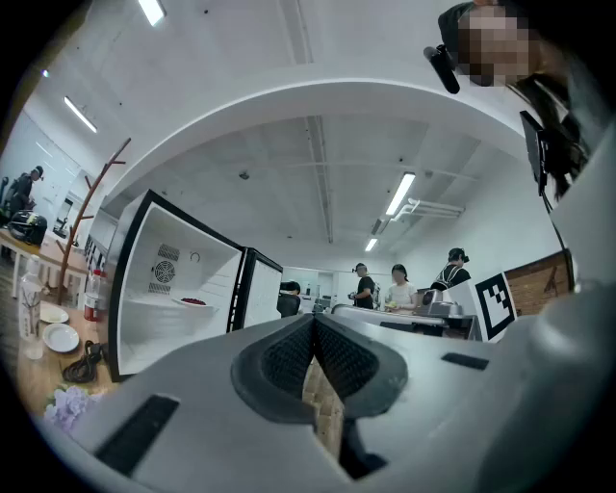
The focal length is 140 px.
camera to the point at (x=369, y=233) distance pls
A) 314 cm
B) 127 cm
C) 199 cm
D) 495 cm
D
Estimate the distance between the camera and the point at (x=205, y=324).
A) 46 cm
B) 88 cm
A
Please tell me whether the point at (x=426, y=171) or the point at (x=369, y=255) is farther from the camera.
A) the point at (x=426, y=171)
B) the point at (x=369, y=255)
B
